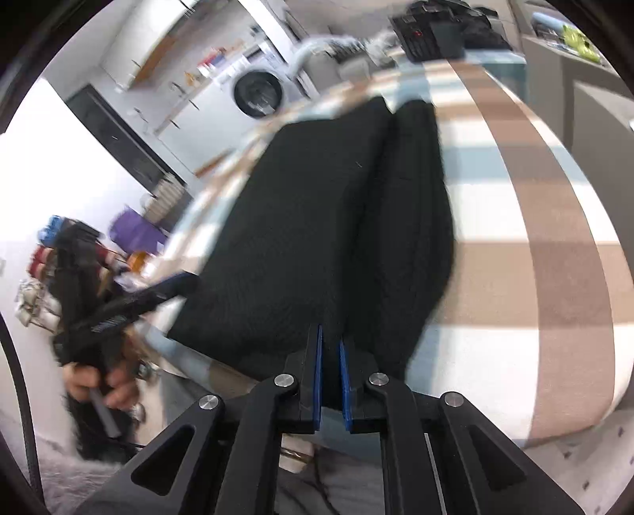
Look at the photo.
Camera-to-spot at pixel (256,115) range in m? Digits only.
1.740
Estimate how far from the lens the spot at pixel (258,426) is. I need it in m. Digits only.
0.055
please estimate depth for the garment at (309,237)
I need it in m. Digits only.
0.195
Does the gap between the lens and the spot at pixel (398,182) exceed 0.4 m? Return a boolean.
false
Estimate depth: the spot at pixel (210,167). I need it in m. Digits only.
2.633
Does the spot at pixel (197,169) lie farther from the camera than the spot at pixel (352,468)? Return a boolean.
true
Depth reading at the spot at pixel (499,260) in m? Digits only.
0.132
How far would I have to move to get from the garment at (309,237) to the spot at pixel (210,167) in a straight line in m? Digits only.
3.153
